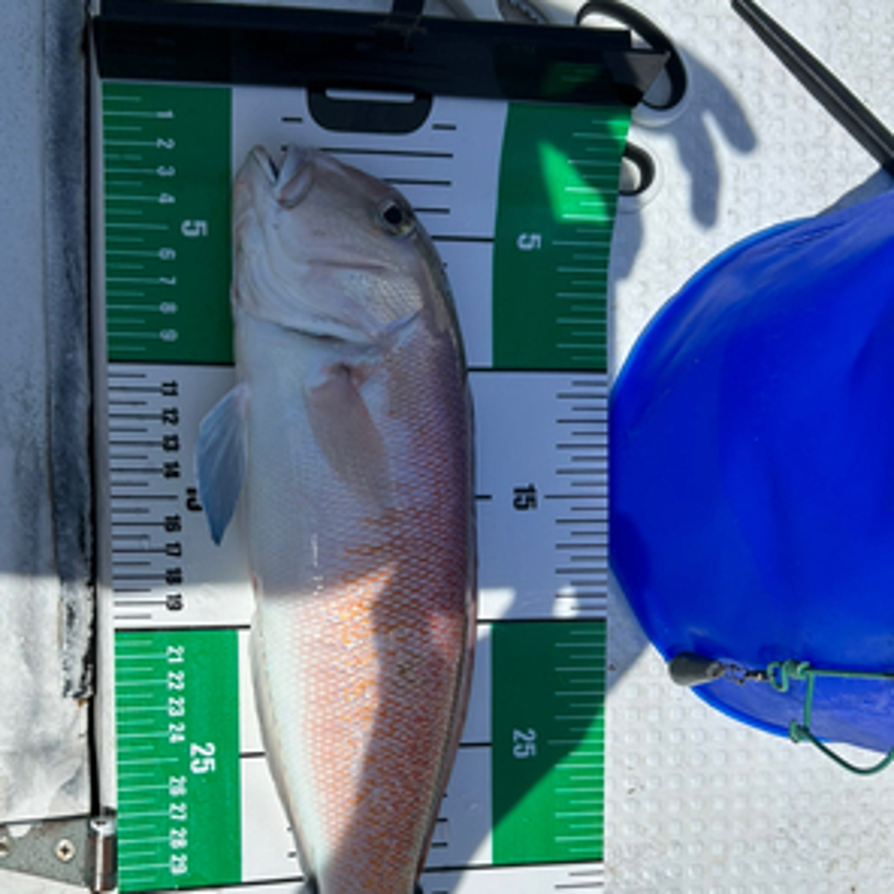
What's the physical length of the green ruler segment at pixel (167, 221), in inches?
4.1 in, roughly.
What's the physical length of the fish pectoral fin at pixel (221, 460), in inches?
2.3 in, roughly.
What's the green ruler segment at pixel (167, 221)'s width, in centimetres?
Something like 4.8 cm.
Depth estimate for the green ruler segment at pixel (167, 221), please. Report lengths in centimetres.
The camera is 54.4 cm from the green ruler segment at pixel (167, 221).
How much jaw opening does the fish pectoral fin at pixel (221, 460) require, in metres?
That'd be about 0.018 m.
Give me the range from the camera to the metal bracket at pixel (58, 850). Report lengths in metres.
It's 0.560 m away.
